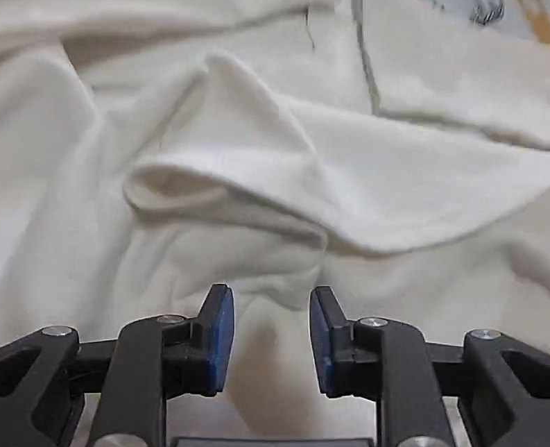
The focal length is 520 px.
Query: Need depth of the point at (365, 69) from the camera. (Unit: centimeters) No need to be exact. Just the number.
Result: 32
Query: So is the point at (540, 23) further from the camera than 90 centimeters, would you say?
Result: no
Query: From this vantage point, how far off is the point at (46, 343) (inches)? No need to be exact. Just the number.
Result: 4
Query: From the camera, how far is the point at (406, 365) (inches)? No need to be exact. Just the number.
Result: 3
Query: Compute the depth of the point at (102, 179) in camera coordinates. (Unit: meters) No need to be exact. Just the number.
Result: 0.18
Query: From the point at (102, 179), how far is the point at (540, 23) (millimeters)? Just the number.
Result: 502
